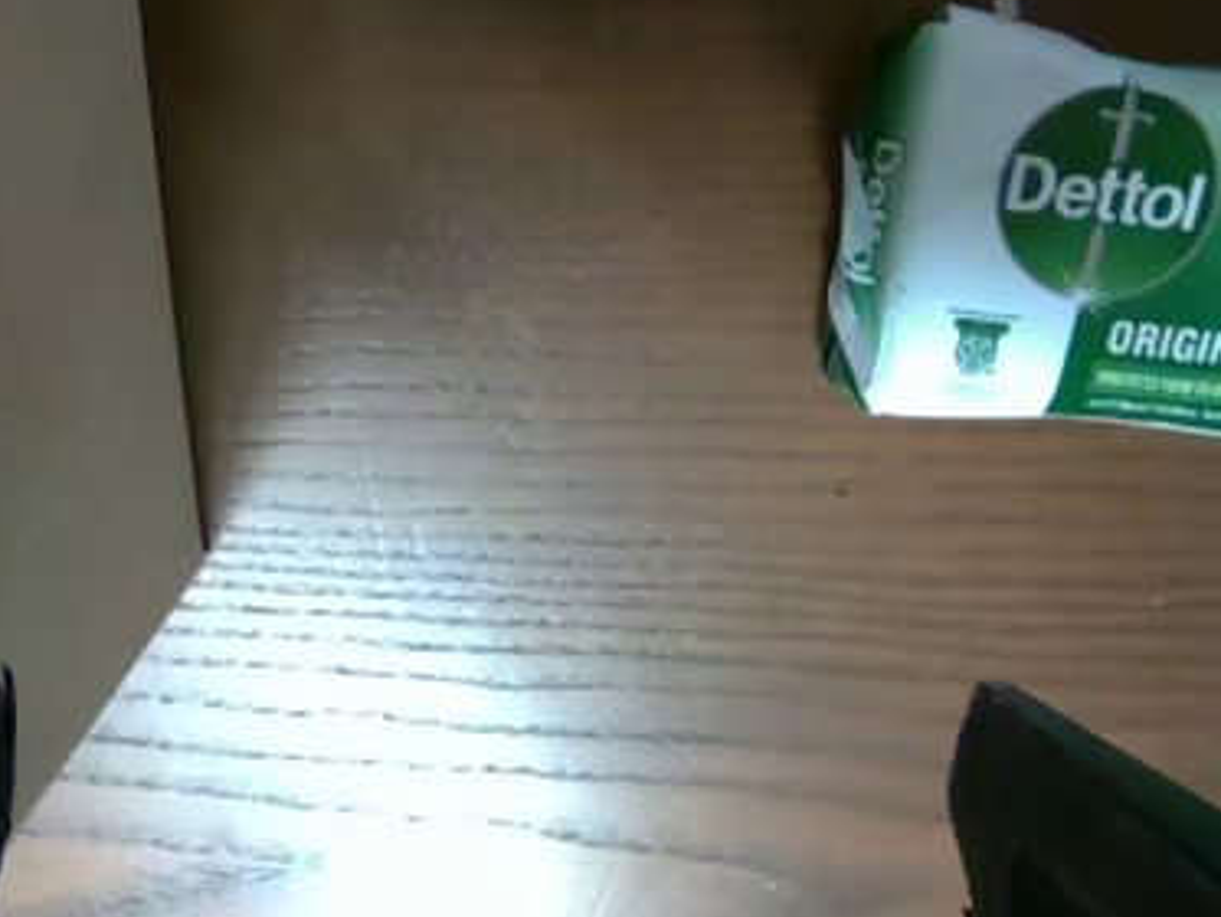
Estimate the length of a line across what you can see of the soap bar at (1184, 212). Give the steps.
Actual size ≈ 4.8 cm
Edge pixels: (1159, 426), (1201, 69)
Size in the image = √((1201 − 1159)² + (426 − 69)²) = 359 px
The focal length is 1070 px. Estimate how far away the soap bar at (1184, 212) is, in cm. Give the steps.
Depth = focal length × actual size ÷ size in the image = 1070 × 4.8 ÷ 359 = 14.3 cm
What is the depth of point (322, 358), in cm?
17.6
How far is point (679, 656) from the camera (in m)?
0.18
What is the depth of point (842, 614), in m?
0.18
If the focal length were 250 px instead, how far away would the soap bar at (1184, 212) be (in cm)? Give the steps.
Depth = focal length × actual size ÷ size in the image = 250 × 4.8 ÷ 359 = 3.3 cm
